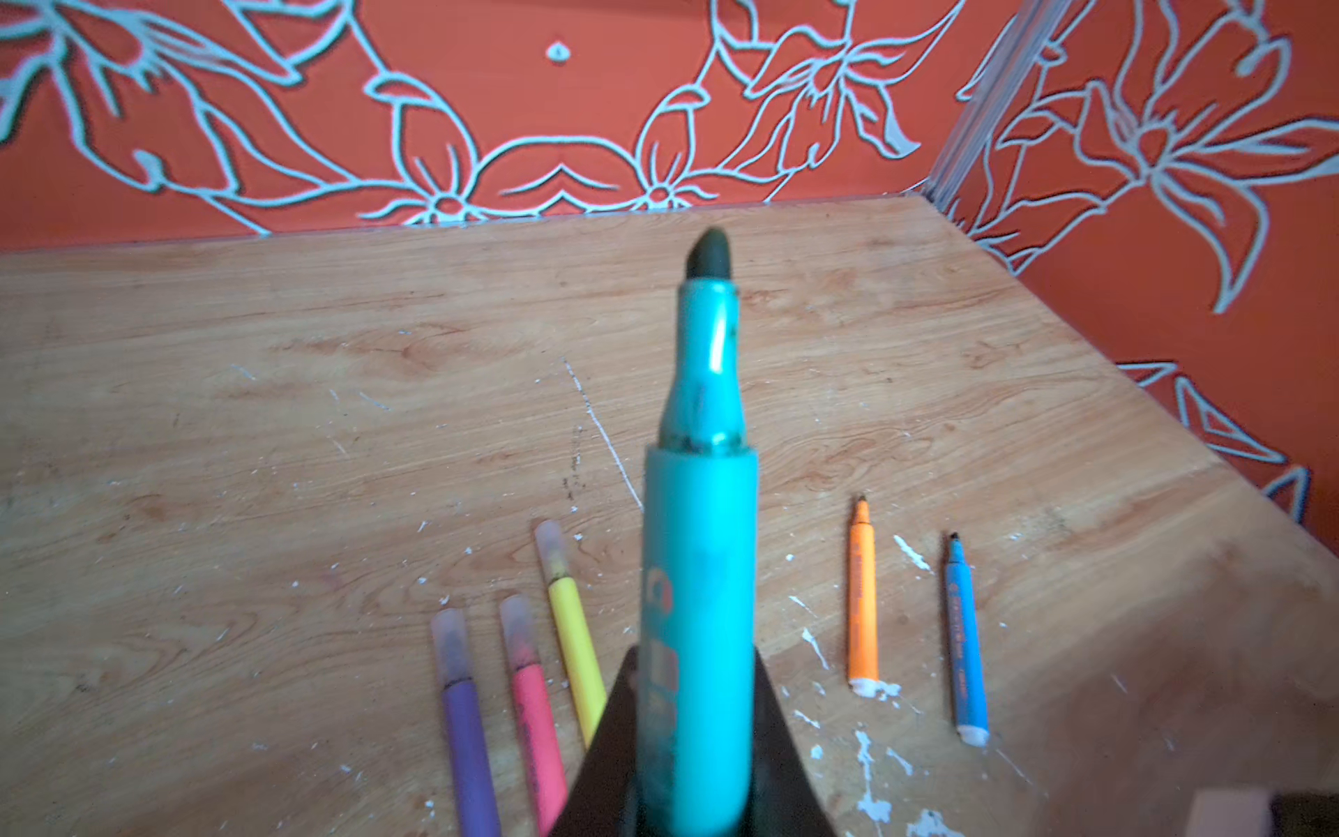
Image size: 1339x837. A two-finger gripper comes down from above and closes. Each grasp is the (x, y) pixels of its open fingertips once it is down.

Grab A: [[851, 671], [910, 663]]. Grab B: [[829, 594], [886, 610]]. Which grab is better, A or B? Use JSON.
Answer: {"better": "B", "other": "finger_hits_object"}

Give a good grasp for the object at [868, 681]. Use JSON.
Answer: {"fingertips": [[831, 579], [884, 593]]}

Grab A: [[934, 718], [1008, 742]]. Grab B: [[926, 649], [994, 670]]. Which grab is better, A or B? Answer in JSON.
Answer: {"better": "B", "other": "off_balance"}

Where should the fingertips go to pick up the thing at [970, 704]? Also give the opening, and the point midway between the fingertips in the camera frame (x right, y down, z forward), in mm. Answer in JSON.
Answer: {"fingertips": [[930, 617], [983, 636]], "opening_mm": 35, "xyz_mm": [176, 134, 301]}

